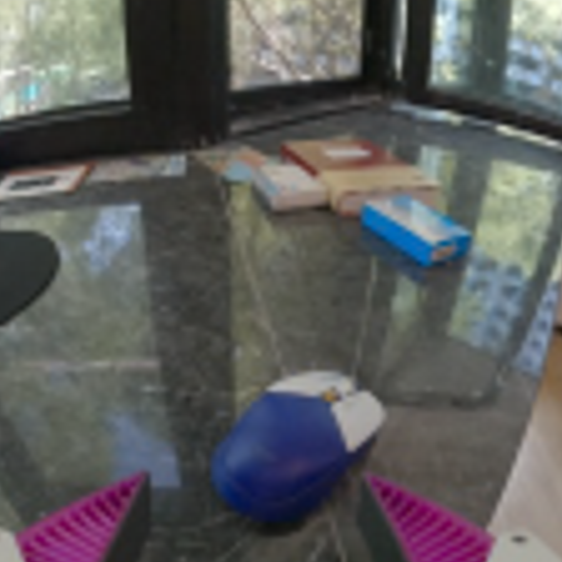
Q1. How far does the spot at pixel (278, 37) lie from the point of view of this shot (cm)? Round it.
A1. about 84 centimeters

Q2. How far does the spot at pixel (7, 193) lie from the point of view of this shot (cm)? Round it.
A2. about 56 centimeters

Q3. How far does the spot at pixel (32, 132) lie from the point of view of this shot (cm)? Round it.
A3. about 63 centimeters

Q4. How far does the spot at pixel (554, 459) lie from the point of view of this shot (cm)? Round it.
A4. about 122 centimeters

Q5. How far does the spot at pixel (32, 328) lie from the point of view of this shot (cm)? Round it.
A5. about 32 centimeters

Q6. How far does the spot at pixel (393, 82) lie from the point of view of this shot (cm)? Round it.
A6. about 117 centimeters

